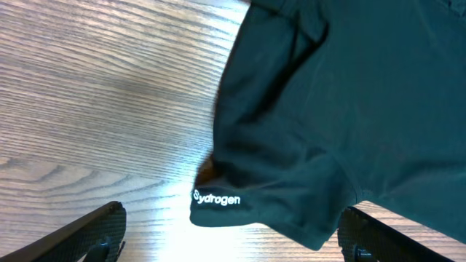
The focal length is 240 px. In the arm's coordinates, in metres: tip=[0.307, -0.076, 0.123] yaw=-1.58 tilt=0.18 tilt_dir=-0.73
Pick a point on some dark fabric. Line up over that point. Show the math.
Dark fabric: pixel (340, 121)
Going straight down, the gripper lands at: (216, 124)
Error right in the image ≈ 0.123 m
Error up in the image ≈ 0.000 m
Image right, in the arm's axes = (cos(yaw), sin(yaw)) = (cos(-1.58), sin(-1.58)) = (-0.009, -1.000)
Image up, in the arm's axes = (-sin(yaw), cos(yaw)) = (1.000, -0.009)
Move = error right × image right + error up × image up = 0.123 × (-0.009, -1.000) + 0.000 × (1.000, -0.009) = (-0.001, -0.123) m
Target = tip + move = (0.307, -0.076) + (-0.001, -0.123) = (0.306, -0.199) m
Distance to move = √((-0.001)² + (-0.123)²) = 0.123 m
Lined up before the move (within 0.02 m)? 0.123 ≥ 0.02, so no
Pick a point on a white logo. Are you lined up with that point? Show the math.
White logo: pixel (226, 200)
Going straight down, the gripper lands at: (216, 124)
Error right in the image ≈ 0.009 m
Error up in the image ≈ -0.077 m
Image right, in the arm's axes = (cos(yaw), sin(yaw)) = (cos(-1.58), sin(-1.58)) = (-0.009, -1.000)
Image up, in the arm's axes = (-sin(yaw), cos(yaw)) = (1.000, -0.009)
Move = error right × image right + error up × image up = 0.009 × (-0.009, -1.000) + (-0.077) × (1.000, -0.009) = (-0.077, -0.008) m
Target = tip + move = (0.307, -0.076) + (-0.077, -0.008) = (0.230, -0.084) m
Distance to move = √((-0.077)² + (-0.008)²) = 0.077 m
Lined up (within 0.02 m)? 0.077 ≥ 0.02, so no
